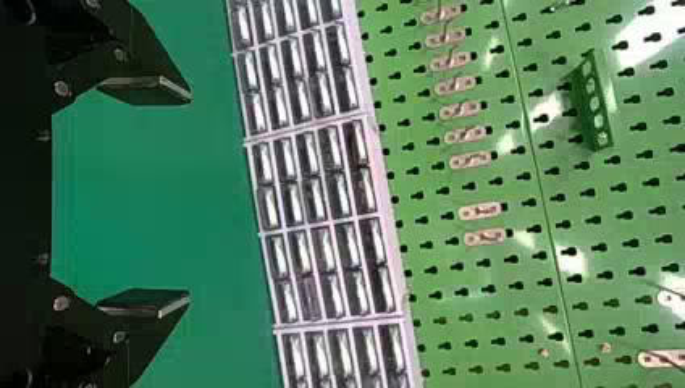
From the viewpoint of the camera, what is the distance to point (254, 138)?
24.45 inches

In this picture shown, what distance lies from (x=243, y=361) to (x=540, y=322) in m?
0.528

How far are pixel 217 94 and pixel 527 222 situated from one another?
59.7cm

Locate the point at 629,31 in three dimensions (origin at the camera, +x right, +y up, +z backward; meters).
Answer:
(0.509, 0.296, -0.615)

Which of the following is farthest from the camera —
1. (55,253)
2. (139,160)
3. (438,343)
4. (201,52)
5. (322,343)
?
(438,343)

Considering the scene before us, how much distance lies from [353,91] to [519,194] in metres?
0.367

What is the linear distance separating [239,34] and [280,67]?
104mm

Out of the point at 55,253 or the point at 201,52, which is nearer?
the point at 55,253

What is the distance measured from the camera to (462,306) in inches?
26.58

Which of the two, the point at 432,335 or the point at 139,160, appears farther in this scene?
the point at 432,335

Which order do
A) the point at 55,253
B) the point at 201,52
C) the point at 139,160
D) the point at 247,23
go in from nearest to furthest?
the point at 55,253
the point at 139,160
the point at 201,52
the point at 247,23

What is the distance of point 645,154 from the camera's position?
610 millimetres

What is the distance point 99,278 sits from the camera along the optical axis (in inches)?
12.47

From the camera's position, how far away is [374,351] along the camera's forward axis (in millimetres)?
567

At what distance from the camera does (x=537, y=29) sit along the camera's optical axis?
2.137 ft

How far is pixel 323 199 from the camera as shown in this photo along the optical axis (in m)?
0.586

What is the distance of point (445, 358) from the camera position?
681 mm

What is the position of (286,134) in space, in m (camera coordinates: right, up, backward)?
(-0.100, 0.108, -0.606)

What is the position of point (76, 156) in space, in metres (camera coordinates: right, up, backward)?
(-0.245, 0.038, -0.316)

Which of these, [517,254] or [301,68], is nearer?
[301,68]

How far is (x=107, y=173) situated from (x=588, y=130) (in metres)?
0.728

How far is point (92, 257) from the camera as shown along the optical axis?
31.4 centimetres

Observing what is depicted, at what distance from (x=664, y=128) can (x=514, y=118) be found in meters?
0.243
